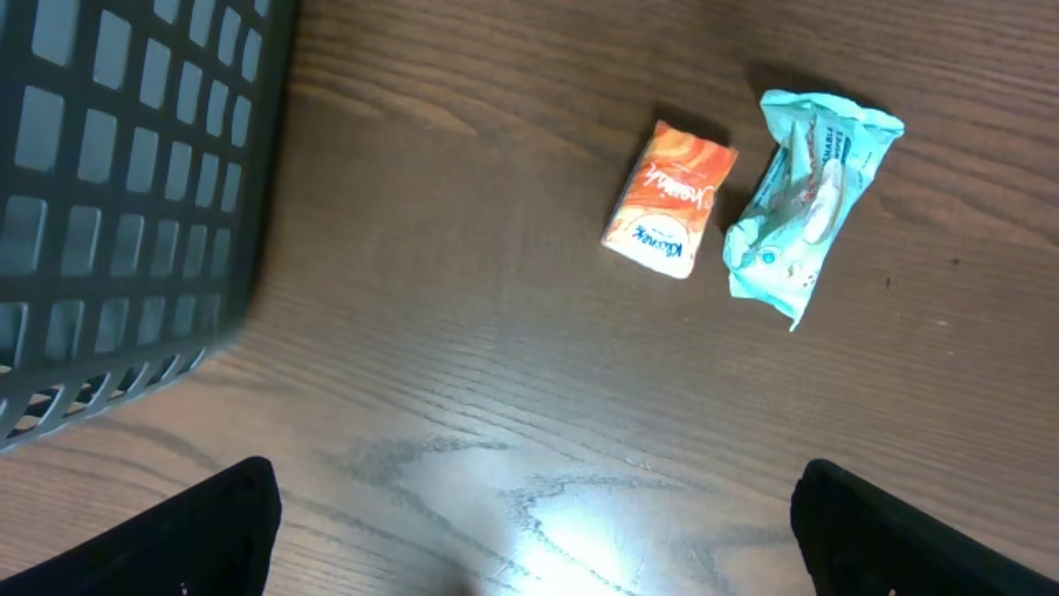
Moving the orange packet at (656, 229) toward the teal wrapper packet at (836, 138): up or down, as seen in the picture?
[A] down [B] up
[B]
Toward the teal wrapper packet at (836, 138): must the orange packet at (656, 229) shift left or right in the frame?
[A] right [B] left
[A]
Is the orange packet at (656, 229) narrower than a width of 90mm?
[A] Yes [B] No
[A]
